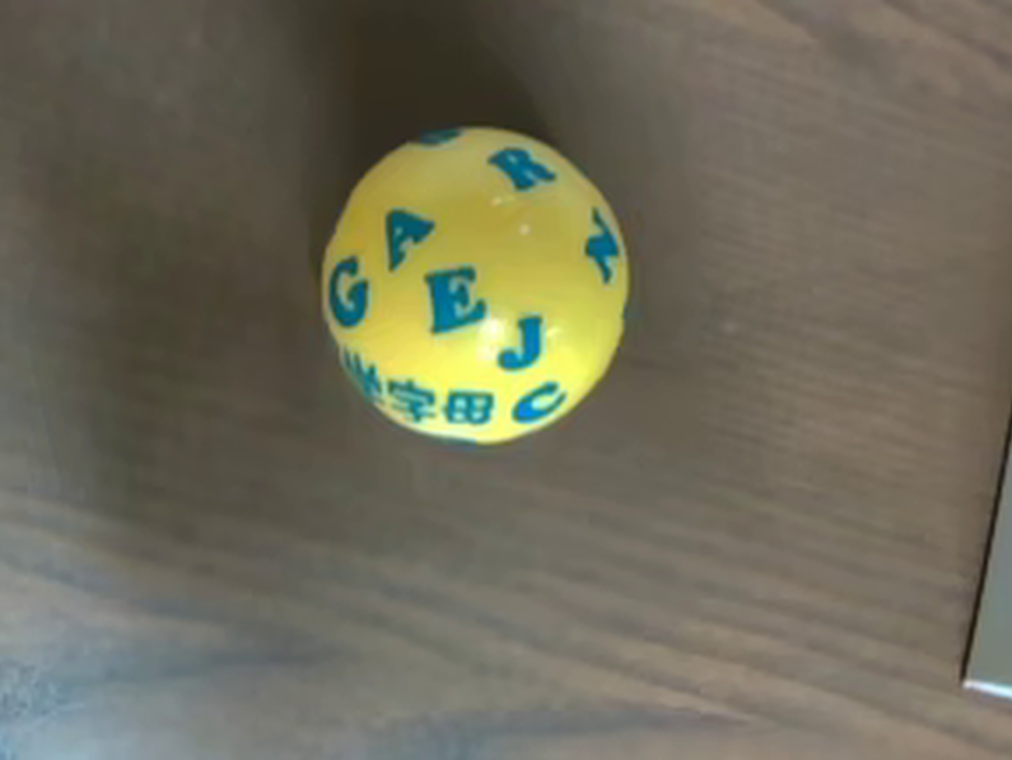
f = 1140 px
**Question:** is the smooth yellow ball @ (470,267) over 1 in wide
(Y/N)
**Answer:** Y

